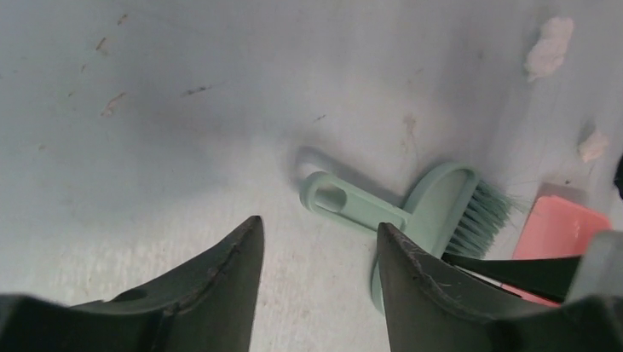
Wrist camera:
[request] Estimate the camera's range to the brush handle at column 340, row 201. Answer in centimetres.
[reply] About 20.3 cm from the camera.
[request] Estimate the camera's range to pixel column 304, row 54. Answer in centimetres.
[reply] About 16.9 cm from the camera.
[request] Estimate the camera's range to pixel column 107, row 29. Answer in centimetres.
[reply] About 12.9 cm from the camera.
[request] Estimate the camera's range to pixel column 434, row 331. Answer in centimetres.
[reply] About 7.5 cm from the camera.
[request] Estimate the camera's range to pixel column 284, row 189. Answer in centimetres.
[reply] About 18.2 cm from the camera.
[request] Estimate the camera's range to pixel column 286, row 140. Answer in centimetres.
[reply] About 17.6 cm from the camera.
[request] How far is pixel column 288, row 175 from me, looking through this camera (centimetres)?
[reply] Somewhere near 18.1 cm.
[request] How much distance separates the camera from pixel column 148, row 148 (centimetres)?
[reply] Its depth is about 14.5 cm.
